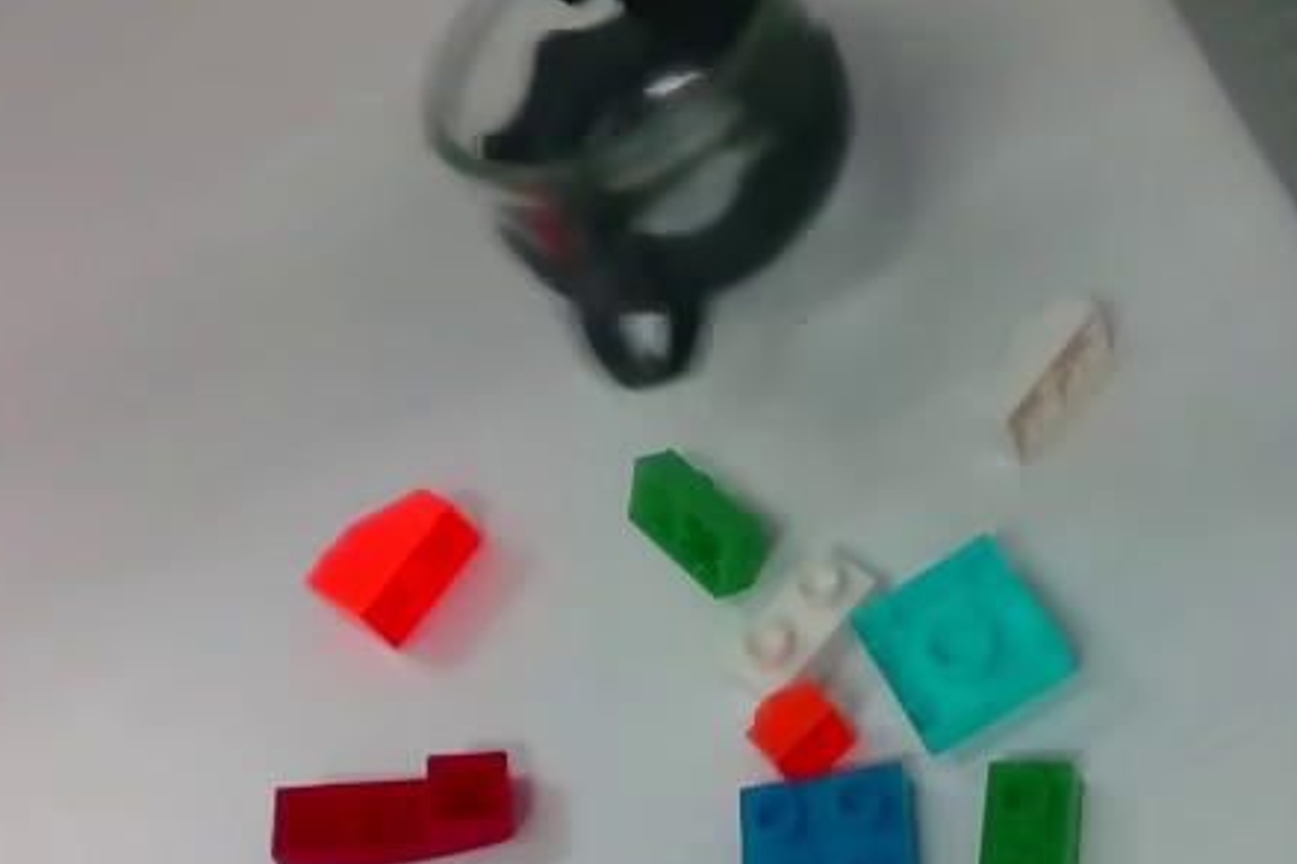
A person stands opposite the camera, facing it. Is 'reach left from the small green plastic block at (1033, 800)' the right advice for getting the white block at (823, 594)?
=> no
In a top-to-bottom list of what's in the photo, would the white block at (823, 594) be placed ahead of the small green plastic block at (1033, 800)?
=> yes
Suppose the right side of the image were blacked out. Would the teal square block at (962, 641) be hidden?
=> yes
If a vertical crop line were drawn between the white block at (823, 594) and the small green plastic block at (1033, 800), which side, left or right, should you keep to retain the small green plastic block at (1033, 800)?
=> right
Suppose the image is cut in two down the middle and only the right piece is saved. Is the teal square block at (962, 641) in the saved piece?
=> yes
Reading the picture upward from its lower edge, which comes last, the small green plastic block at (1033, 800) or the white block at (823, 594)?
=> the white block
